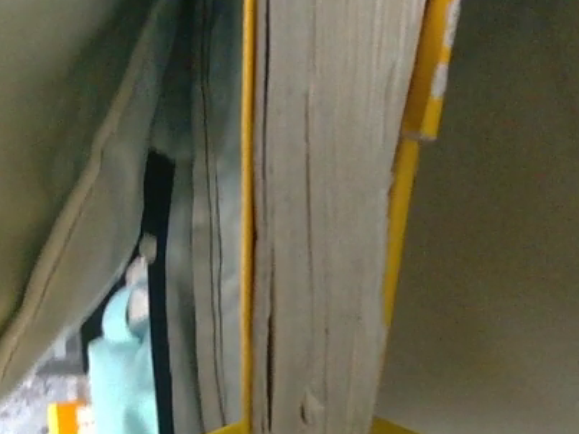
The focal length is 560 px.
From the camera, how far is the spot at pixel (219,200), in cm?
Around 29 cm
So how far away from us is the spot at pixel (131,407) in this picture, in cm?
Around 36 cm
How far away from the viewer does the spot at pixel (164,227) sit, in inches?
Around 12 in
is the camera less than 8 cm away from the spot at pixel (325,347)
Yep
